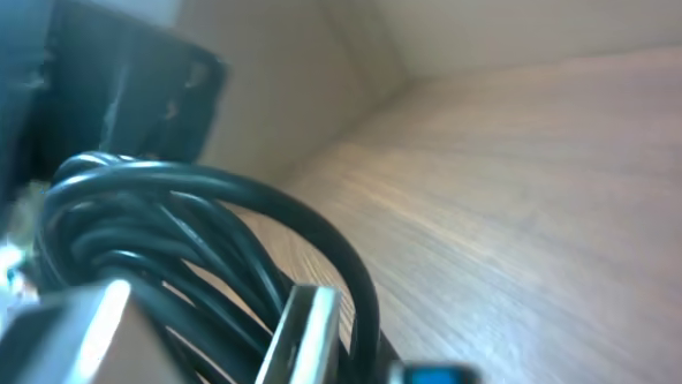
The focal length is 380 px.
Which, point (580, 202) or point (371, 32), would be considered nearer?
point (580, 202)

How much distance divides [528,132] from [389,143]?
27.2cm

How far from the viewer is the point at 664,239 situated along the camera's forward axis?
277 millimetres

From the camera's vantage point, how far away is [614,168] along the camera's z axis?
35.8 cm

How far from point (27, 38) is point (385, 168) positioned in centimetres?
55.4

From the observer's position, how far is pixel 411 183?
549 millimetres

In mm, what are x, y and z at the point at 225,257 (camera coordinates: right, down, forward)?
(-31, 18, 100)

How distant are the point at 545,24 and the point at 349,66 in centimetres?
46.6

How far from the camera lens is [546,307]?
0.933 feet

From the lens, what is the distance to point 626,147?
0.373 meters

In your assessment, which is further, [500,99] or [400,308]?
[500,99]

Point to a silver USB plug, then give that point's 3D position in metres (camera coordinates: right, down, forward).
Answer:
(298,343), at (-0.009, 0.030, 0.075)

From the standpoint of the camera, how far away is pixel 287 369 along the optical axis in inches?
2.53

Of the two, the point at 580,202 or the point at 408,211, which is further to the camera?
the point at 408,211

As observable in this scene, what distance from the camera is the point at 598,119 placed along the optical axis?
432 mm

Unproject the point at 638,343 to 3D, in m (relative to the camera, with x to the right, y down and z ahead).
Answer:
(0.186, 0.095, 0.233)

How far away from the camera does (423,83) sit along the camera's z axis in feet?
2.950

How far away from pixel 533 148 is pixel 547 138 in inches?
0.77
